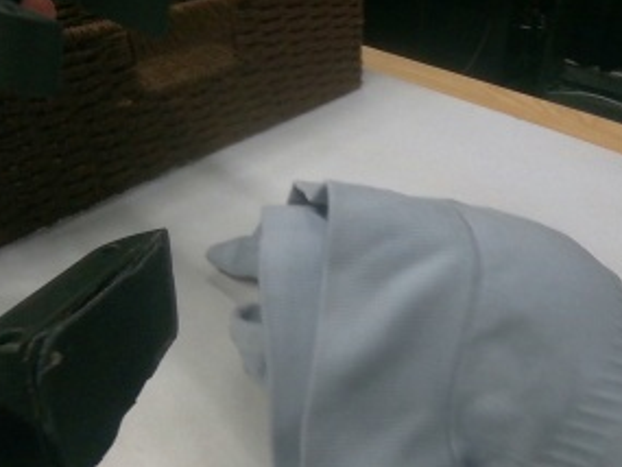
Distance of the spot at pixel (217, 68) relative to the cloth located at (441, 330)?
a. 121 millimetres
b. 463 millimetres
c. 189 millimetres
d. 296 millimetres
=> d
Pick the farther one: the spot at pixel (505, 68) or the cloth located at (441, 330).
a. the spot at pixel (505, 68)
b. the cloth located at (441, 330)
=> a
Is the spot at pixel (3, 241) set back farther from the camera than the spot at pixel (201, 330)?
a. Yes
b. No
=> a
Say the depth of the spot at pixel (217, 68).
a. 188 millimetres
b. 377 millimetres
=> b
What's the range from the camera to the spot at pixel (385, 365)?
a. 321 millimetres
b. 155 millimetres
=> b
Do you think the spot at pixel (97, 5) or the spot at pixel (16, 145) is closer to the camera?
a. the spot at pixel (97, 5)
b. the spot at pixel (16, 145)
=> a
